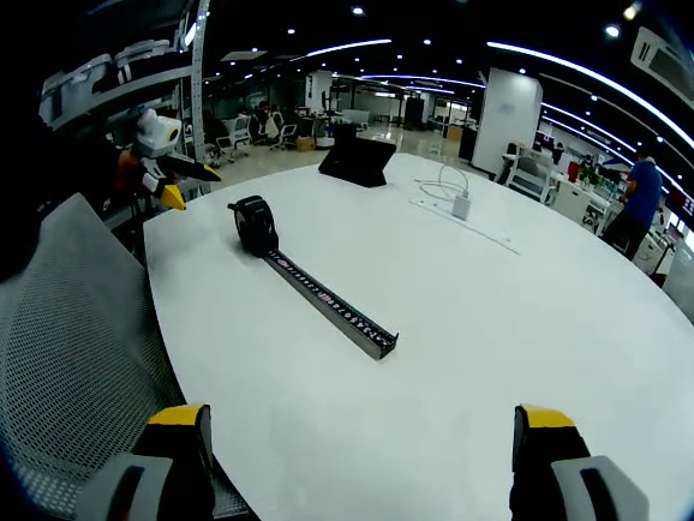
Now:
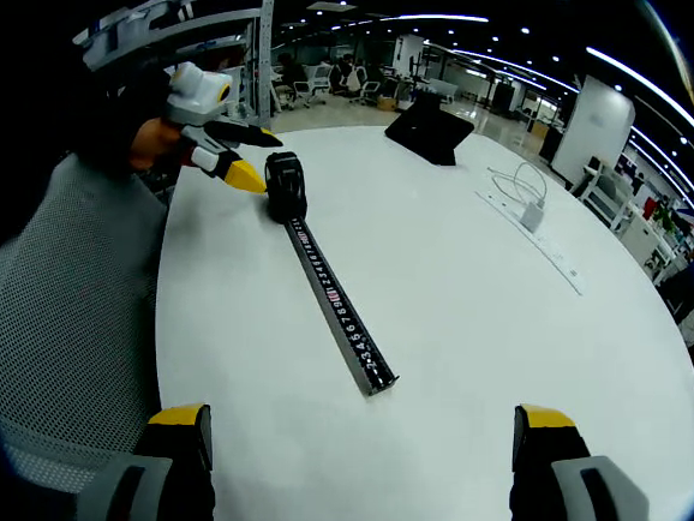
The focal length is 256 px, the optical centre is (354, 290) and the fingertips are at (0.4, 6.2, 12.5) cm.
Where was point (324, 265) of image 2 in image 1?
[309, 278]
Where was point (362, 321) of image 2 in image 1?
[353, 308]
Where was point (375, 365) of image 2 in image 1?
[376, 335]
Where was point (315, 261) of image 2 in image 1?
[300, 277]
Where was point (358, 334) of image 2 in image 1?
[354, 317]
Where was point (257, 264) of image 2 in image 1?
[248, 292]
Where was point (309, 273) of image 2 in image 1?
[298, 287]
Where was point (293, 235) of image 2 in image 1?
[274, 264]
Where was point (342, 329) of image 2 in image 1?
[342, 317]
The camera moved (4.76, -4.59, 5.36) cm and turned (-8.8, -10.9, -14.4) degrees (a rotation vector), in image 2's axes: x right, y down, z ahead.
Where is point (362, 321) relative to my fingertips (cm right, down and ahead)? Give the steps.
Same point in image 1: (353, 308)
Lens distortion: small
Corrected for the turn = (353, 308) rotated by (8.8, 10.9, 14.4) degrees = (402, 274)
Parallax in y = 274 - 321 = -47 px
Pixels from centre = 274 - 290 = -16 px
Depth = (focal length * move down - pixels from centre * move ahead) / parallax = (256 * (-4.59) - (-16) * 5.36) / (-47) = (-1175.04 - (-85.76)) / (-47) = -1089.28 / (-47) = 23.2 cm
Right of the camera = (x - centre x) * depth / focal length = (362 - 354) * 23.2 / 256 = 0.7 cm
Down from the camera = (y - centre y) * depth / focal length = (321 - 290) * 23.2 / 256 = 2.8 cm
From the fingertips = (right, down, depth) - fingertips = (0.7, 2.8, 23.2) - (0.4, 6.2, 12.5) = (0.3, -3.4, 10.7) cm
Would the fingertips close on that exact spot? no
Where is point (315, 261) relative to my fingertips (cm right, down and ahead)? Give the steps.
Same point in image 1: (300, 277)
Lens distortion: small
Corrected for the turn = (300, 277) rotated by (8.8, 10.9, 14.4) degrees = (358, 231)
Parallax in x = 358 - 315 = 43 px
Pixels from centre = 358 - 354 = 4 px
Depth = (focal length * move right - pixels from centre * move ahead) / parallax = (256 * 4.76 - 4 * 5.36) / 43 = (1218.56 - 21.44) / 43 = 1197.12 / 43 = 27.8 cm
Right of the camera ~ -4.4 cm
Down from the camera ~ -3.2 cm
From the fingertips = (right, down, depth) - fingertips = (-4.4, -3.2, 27.8) - (0.4, 6.2, 12.5) = (-4.8, -9.4, 15.3) cm
Would the fingertips close on that exact spot? no
